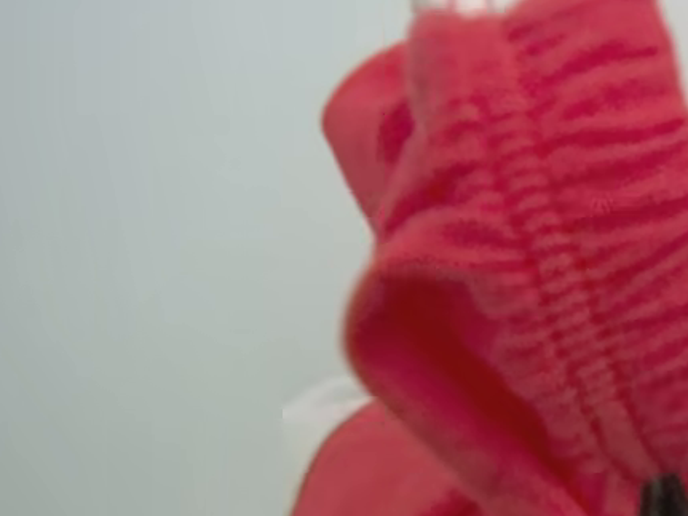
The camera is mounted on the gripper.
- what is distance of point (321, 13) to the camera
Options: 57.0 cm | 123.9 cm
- 57.0 cm
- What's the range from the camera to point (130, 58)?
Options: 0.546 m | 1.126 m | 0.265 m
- 0.546 m
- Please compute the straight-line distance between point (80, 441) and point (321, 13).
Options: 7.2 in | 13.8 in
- 13.8 in
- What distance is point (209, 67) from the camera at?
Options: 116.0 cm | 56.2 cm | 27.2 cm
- 56.2 cm
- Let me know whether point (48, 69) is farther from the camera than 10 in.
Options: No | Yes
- Yes
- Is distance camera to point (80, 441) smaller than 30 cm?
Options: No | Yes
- No
